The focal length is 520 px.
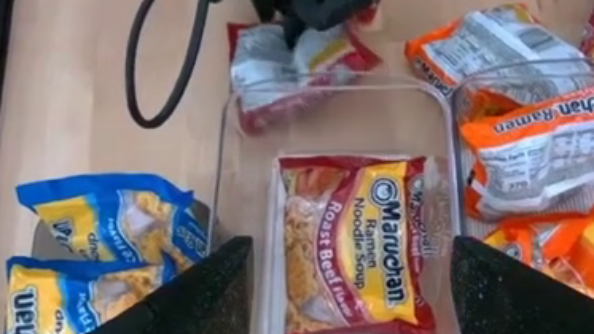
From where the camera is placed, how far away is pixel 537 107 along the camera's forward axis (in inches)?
12.60

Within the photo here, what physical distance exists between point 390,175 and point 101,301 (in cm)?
21.4

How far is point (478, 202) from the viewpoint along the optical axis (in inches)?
14.84

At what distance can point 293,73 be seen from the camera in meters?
0.427

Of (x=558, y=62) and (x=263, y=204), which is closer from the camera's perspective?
(x=558, y=62)

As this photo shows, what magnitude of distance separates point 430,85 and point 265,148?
154mm

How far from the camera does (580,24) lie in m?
0.451

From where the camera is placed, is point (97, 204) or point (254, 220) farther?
point (254, 220)

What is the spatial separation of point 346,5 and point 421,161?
12.5 centimetres

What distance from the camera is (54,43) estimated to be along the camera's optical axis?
20.69 inches

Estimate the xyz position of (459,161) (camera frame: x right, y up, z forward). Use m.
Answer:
(0.105, 0.004, 0.330)

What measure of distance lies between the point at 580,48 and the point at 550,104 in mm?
117

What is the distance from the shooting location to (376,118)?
17.82 inches

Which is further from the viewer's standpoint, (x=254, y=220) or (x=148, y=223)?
(x=254, y=220)

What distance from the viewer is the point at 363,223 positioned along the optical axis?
375 mm

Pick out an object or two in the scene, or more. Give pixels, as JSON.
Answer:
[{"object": "clear plastic box", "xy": [250, 151]}]

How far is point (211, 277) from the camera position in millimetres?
84

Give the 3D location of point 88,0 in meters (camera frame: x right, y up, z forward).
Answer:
(-0.217, 0.173, 0.536)
